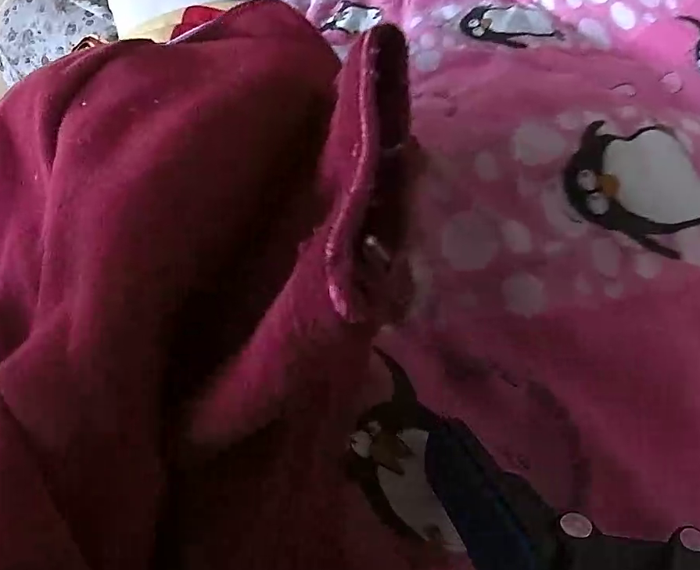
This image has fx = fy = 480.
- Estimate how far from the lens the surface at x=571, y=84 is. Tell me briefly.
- From the lens, the surface at x=571, y=84 is about 16 centimeters away.
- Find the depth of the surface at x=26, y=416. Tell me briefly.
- The distance from the camera to the surface at x=26, y=416 is 6 centimeters.
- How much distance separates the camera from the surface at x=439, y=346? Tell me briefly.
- The depth of the surface at x=439, y=346 is 13 centimeters.
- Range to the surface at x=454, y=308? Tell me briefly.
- The distance from the camera to the surface at x=454, y=308 is 13 centimeters.
